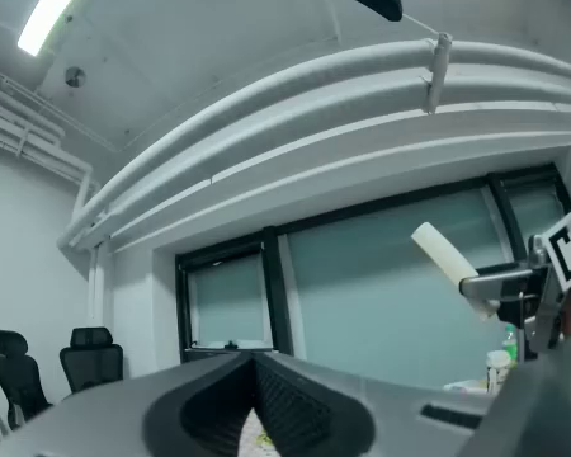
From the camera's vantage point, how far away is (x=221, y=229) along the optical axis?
1.23 m

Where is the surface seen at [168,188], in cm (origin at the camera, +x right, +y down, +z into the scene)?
(-68.0, -25.5, 100.2)

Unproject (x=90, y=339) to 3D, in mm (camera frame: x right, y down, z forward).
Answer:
(-1429, 785, 827)

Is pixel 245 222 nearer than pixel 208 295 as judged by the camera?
Yes

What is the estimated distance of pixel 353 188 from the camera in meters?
1.06

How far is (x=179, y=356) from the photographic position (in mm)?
1166

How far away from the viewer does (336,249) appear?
1283mm

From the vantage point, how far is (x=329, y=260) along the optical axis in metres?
1.27

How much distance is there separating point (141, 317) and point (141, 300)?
0.465 feet

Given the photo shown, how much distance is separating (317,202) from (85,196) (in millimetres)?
2022

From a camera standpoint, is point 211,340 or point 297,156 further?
point 211,340

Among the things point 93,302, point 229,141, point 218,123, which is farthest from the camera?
point 93,302

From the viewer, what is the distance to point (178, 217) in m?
1.34

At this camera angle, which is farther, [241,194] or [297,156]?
[241,194]

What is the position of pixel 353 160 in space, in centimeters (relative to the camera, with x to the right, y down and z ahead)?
(39.0, -39.1, 108.2)

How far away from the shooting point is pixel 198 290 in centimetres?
145.1

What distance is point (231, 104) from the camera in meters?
0.70

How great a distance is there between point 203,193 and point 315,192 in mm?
713

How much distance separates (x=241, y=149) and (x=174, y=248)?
0.97 m

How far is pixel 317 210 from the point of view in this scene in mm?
1252

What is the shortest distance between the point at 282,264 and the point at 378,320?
28.63 inches

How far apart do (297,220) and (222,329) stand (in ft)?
3.29

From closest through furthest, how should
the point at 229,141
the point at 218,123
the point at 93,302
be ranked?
the point at 218,123 → the point at 229,141 → the point at 93,302
